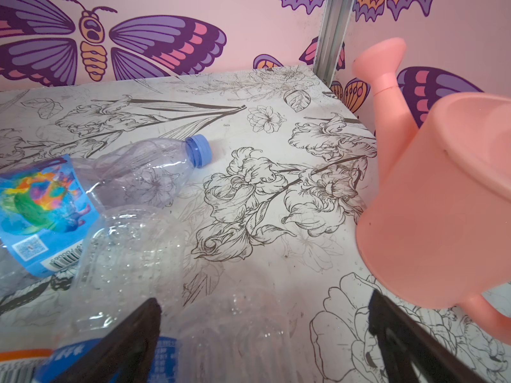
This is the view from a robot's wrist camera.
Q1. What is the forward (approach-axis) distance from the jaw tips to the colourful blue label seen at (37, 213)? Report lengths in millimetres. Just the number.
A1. 54

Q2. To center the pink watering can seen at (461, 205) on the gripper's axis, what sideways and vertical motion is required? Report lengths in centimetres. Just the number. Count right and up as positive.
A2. [9.7, 3.2]

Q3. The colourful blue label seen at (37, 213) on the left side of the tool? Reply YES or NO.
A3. YES.

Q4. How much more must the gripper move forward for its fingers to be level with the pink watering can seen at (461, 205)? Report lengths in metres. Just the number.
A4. 0.031

